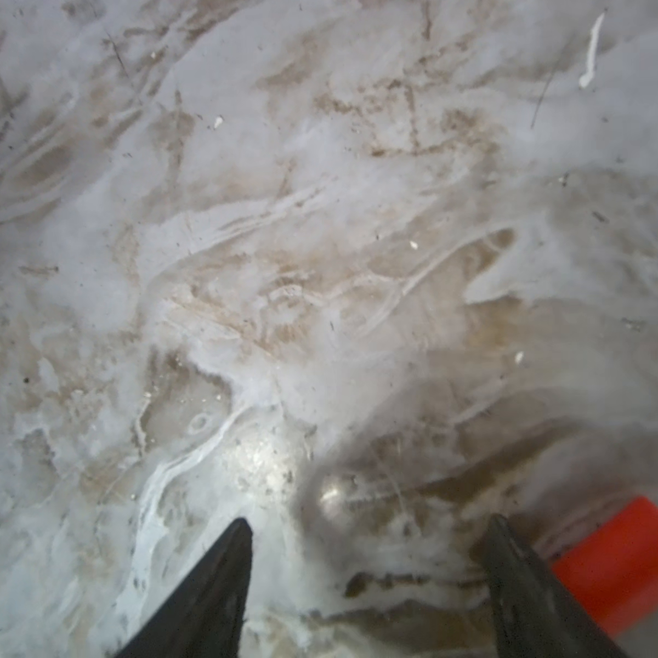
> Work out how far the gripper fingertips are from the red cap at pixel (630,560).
2.4 in.
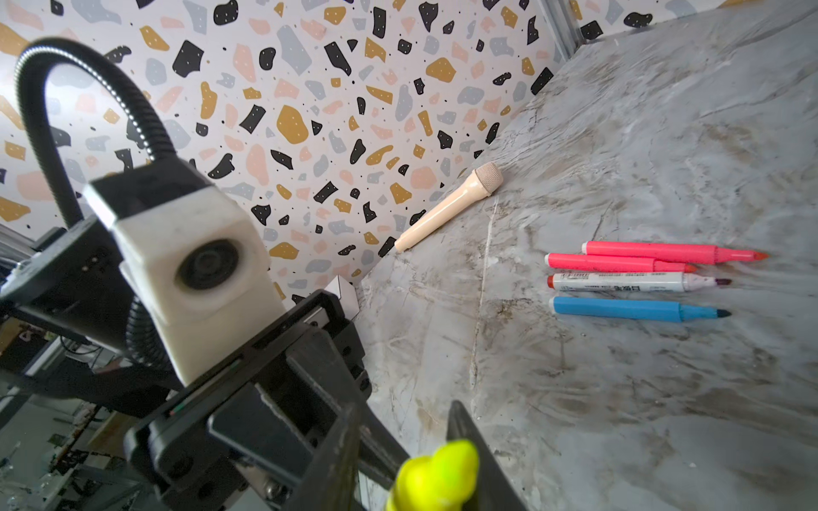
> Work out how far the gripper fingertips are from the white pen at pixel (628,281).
9.9 in.
